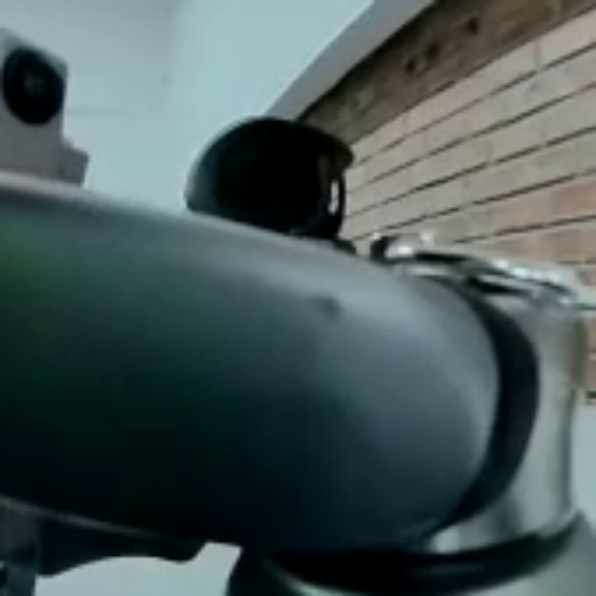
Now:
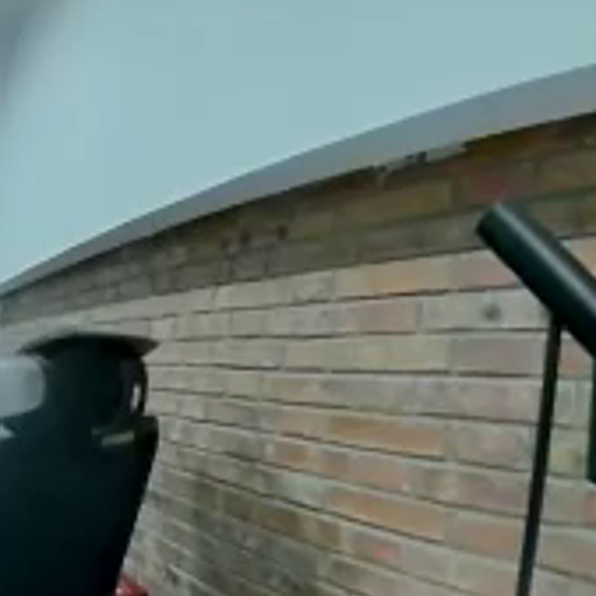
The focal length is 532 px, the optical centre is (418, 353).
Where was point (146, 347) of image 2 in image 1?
[341, 153]
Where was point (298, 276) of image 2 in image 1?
[497, 61]
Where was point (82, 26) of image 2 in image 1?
out of view
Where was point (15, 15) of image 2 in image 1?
out of view
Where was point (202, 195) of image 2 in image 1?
[383, 0]
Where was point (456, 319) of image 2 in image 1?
out of view
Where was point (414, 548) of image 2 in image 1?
out of view
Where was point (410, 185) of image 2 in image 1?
out of view
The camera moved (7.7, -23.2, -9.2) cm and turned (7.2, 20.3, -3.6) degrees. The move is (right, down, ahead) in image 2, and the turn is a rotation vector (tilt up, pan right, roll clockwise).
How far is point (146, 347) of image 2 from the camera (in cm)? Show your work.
Match in image 1: (341, 153)
Lens distortion: too large to triangulate
Estimated depth ≈ 86.1 cm
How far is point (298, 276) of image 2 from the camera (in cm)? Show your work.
Match in image 1: (497, 61)
Lens distortion: too large to triangulate
Estimated depth ≈ 94.3 cm
